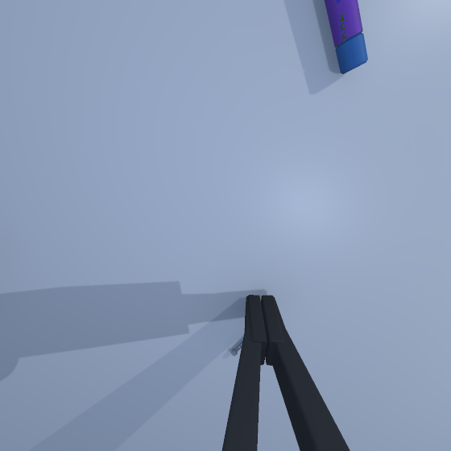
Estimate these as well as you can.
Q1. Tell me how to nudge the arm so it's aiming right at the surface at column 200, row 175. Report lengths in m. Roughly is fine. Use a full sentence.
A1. To center the surface at column 200, row 175 on the tool axis, the gripper moves 0.04 meters to the left and 0.09 meters up.

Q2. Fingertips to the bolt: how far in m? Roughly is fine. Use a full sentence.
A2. The straight-line distance between the gripper tips and the bolt is 0.04 meters.

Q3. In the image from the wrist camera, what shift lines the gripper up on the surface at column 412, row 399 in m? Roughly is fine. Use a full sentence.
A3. You point straight at the surface at column 412, row 399 after moving 0.17 meters to the right and 0.14 meters down.

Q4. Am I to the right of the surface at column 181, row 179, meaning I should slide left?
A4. Yes.

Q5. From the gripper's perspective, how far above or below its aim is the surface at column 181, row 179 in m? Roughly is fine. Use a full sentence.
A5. In the gripper's own frame, the surface at column 181, row 179's up/down displacement from the approach line is 0.09 meters up.

